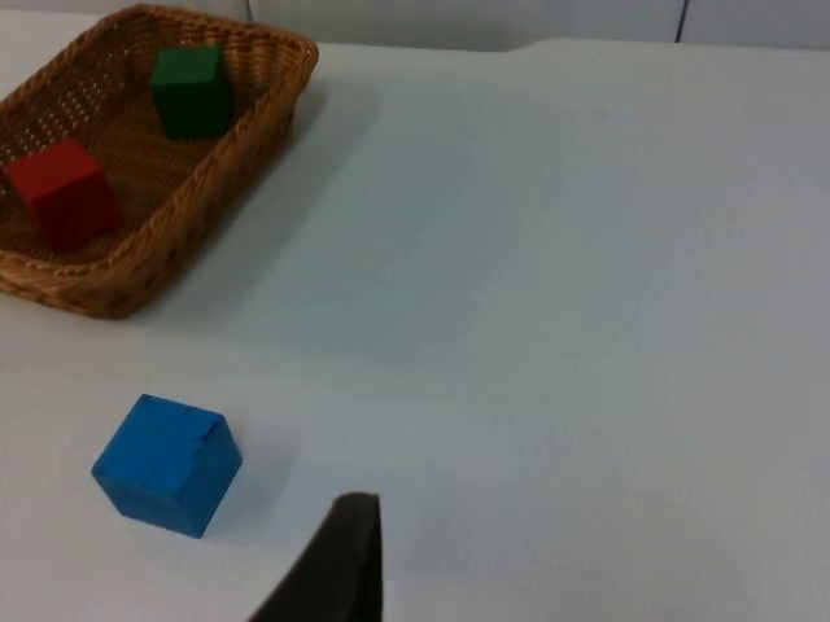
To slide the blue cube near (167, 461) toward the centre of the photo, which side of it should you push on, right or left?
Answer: Left
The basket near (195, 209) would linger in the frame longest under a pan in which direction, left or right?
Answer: Left
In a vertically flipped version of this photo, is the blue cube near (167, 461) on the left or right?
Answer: Left
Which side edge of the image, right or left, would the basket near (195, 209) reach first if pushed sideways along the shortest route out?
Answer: Left
